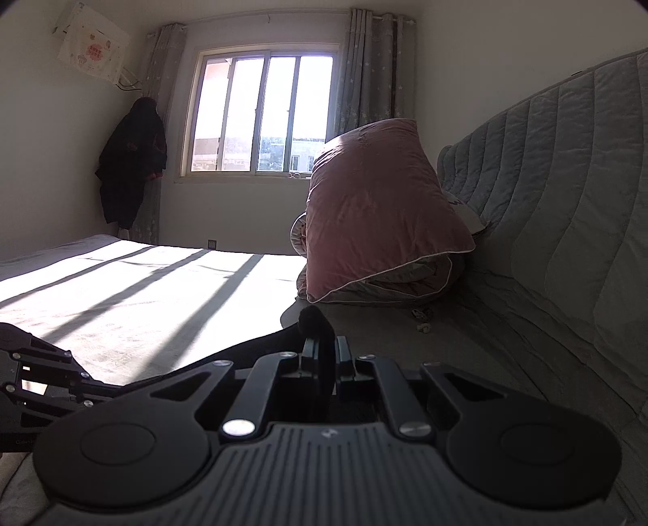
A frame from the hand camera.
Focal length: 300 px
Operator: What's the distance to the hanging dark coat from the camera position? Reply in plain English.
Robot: Roughly 2045 mm.
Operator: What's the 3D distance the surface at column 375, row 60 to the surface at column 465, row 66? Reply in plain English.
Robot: Approximately 1233 mm.
